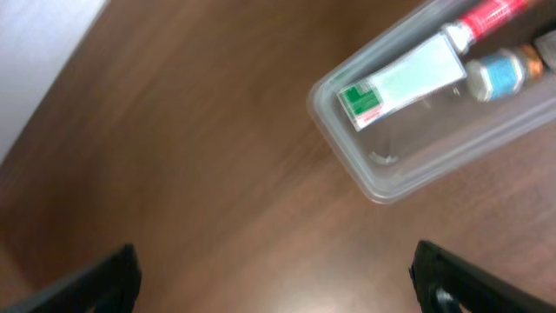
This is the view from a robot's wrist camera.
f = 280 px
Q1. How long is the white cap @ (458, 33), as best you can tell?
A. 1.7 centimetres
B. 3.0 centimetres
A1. B

